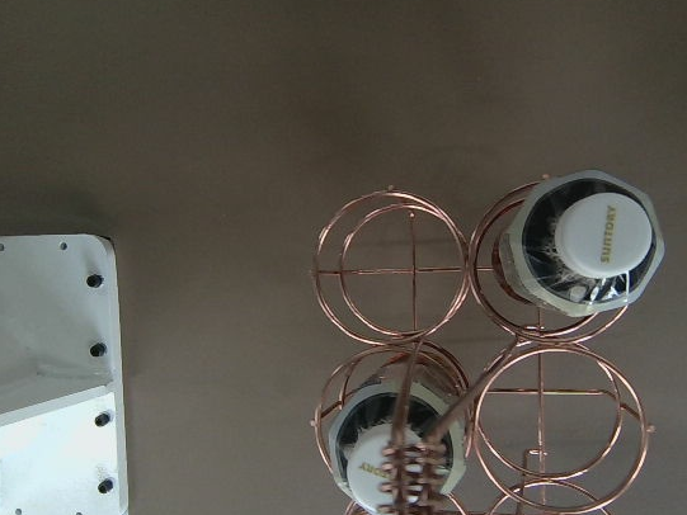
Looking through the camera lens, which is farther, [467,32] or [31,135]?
[31,135]

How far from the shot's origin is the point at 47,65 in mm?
517

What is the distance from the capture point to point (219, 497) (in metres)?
0.518

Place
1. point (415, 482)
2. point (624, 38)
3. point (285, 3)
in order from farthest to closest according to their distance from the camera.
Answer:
1. point (285, 3)
2. point (624, 38)
3. point (415, 482)

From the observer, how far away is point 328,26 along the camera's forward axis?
1.558 feet

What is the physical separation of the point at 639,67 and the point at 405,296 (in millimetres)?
249

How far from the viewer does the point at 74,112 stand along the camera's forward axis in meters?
0.516

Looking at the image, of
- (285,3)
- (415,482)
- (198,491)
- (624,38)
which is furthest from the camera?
(198,491)

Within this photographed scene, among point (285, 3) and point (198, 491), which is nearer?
point (285, 3)

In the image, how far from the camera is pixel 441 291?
0.475 metres

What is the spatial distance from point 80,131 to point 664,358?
20.27 inches

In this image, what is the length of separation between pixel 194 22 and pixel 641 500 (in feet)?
1.738

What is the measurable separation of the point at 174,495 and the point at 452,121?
1.312ft

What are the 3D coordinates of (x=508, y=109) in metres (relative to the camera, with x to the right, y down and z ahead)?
(0.129, -0.115, 0.457)

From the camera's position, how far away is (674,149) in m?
0.439

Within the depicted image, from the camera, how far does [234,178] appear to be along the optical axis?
496 millimetres

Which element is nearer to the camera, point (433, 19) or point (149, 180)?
point (433, 19)

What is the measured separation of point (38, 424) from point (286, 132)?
0.330 meters

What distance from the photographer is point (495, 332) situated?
0.470 m

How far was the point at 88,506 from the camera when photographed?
52.6cm

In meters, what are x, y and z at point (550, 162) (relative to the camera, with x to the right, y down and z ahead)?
(0.161, -0.074, 0.454)

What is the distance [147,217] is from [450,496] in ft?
1.124

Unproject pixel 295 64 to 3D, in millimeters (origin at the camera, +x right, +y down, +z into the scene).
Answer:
(-39, -157, 481)
